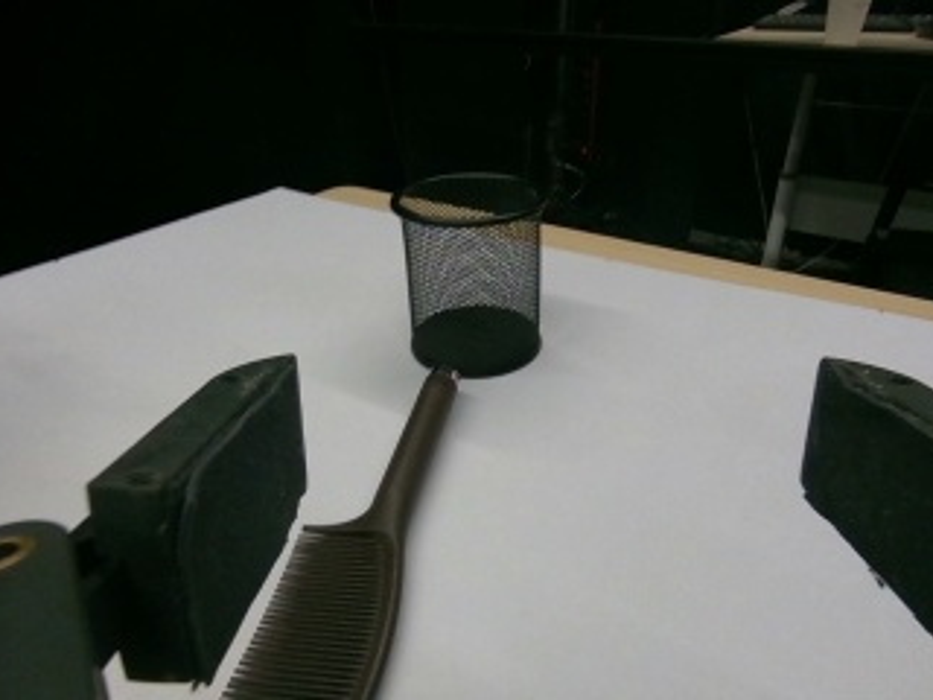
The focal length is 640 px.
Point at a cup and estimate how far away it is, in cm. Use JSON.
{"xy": [470, 328], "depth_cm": 36.1}
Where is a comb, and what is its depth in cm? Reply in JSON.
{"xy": [316, 654], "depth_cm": 21.3}
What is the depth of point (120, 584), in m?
0.064
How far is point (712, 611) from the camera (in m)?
0.237
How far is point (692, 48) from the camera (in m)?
1.077
